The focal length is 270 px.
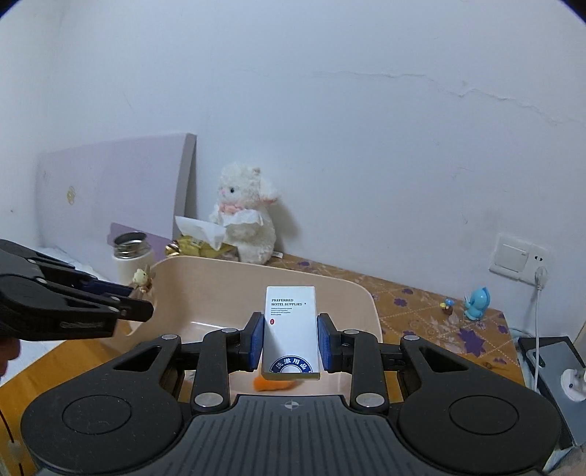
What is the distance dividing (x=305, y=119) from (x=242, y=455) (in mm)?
586

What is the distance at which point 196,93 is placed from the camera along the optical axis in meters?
0.595

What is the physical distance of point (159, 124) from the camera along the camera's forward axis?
678 millimetres

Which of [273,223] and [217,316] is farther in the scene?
[273,223]

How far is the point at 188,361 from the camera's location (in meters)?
0.085

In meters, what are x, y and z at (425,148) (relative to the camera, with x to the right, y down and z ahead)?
(0.254, -0.207, 0.454)

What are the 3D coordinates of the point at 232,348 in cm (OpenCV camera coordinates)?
(-2.2, 3.4, 9.5)

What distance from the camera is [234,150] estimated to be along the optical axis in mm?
621

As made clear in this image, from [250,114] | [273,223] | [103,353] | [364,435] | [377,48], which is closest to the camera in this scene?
[364,435]

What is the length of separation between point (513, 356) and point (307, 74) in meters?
0.687

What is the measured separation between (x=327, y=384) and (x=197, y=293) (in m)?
0.225

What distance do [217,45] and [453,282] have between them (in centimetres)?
80.1

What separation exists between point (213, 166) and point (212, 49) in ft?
1.062

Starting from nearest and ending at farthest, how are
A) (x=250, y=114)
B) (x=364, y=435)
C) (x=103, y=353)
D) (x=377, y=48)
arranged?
(x=364, y=435)
(x=103, y=353)
(x=377, y=48)
(x=250, y=114)

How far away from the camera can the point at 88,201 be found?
0.825 metres

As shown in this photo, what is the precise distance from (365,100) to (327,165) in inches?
6.29

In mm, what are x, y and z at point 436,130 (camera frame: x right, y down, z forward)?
(273, -240, 431)

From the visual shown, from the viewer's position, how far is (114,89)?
698 millimetres

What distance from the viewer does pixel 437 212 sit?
1.613 feet

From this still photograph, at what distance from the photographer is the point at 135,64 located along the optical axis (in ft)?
2.056

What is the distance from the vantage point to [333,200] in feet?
1.884

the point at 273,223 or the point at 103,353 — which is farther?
the point at 273,223

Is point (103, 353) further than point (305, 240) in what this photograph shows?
No
